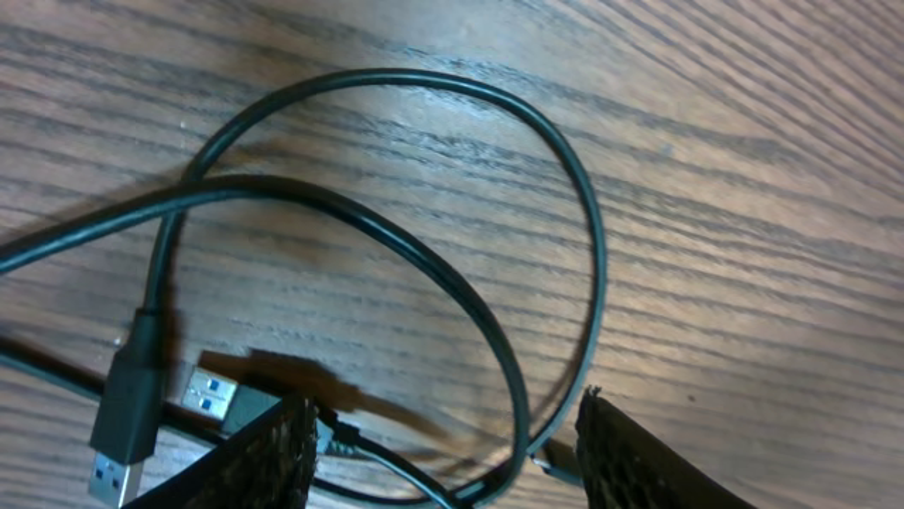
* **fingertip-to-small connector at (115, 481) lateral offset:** Left by 8.5 cm
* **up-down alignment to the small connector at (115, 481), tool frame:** Down by 3.0 cm
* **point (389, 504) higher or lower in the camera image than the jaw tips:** Lower
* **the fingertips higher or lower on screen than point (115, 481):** Higher
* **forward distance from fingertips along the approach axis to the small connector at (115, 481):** 0.7 cm
